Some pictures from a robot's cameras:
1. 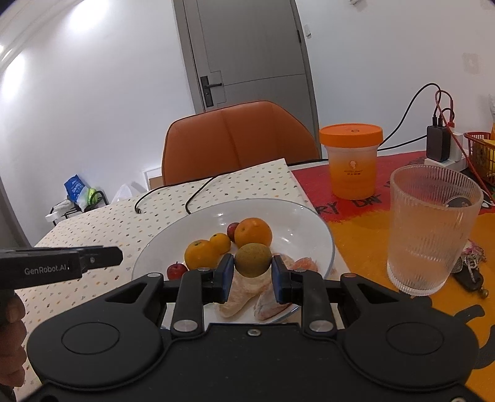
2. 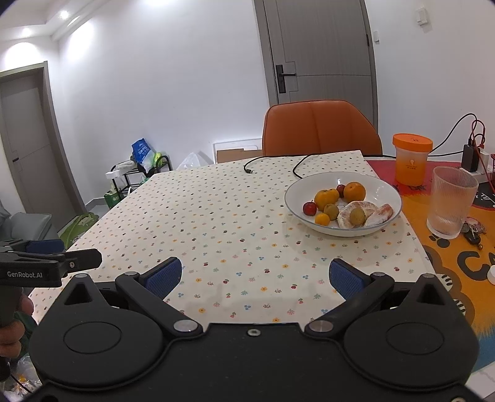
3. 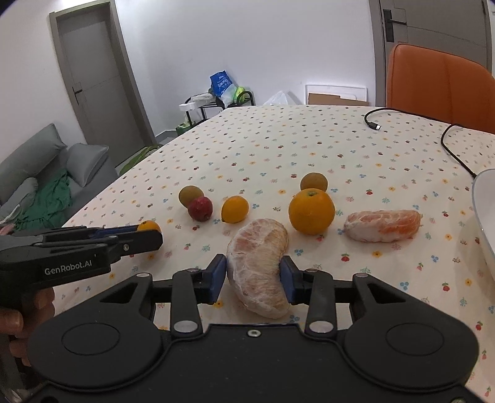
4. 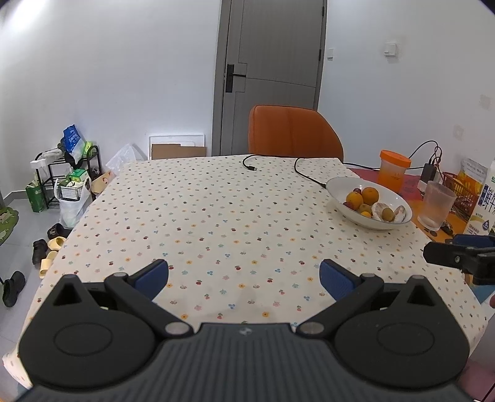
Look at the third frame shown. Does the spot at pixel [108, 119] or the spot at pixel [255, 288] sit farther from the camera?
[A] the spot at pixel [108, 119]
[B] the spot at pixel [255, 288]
A

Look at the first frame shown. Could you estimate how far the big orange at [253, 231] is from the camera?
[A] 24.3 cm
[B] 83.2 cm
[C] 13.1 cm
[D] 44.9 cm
A

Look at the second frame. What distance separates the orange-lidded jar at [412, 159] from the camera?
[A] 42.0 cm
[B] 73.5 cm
A

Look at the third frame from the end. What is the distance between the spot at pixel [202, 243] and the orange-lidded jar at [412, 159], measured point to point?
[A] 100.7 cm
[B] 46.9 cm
B

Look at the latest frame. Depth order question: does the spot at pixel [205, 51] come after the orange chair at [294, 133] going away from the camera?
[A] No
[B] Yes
B

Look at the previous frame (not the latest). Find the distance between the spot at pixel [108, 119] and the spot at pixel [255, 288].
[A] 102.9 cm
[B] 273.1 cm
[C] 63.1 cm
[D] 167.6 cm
B

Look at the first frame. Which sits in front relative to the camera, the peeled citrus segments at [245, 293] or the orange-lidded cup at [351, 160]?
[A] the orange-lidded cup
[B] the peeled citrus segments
B

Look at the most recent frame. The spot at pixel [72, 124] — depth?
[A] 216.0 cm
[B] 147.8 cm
B

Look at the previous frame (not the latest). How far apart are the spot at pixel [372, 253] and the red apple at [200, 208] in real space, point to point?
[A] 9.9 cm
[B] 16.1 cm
B

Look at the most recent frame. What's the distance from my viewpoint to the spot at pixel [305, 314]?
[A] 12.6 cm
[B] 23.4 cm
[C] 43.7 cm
B

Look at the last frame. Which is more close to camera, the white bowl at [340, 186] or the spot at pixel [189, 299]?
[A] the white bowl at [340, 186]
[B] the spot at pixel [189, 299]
B

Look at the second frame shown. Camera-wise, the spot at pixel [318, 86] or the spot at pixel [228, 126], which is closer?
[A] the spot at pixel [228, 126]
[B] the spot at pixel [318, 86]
B

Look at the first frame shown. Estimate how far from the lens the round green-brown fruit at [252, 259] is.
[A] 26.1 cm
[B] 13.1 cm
B

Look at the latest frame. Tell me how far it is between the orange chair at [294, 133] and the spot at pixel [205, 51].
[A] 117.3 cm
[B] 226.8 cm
A

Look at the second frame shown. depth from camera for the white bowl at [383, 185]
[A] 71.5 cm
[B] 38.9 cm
B

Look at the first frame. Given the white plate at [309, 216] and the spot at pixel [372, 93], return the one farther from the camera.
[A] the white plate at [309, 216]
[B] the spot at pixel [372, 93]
B

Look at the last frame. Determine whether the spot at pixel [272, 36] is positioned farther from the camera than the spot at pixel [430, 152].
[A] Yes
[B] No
A

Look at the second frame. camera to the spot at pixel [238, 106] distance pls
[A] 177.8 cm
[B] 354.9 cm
A

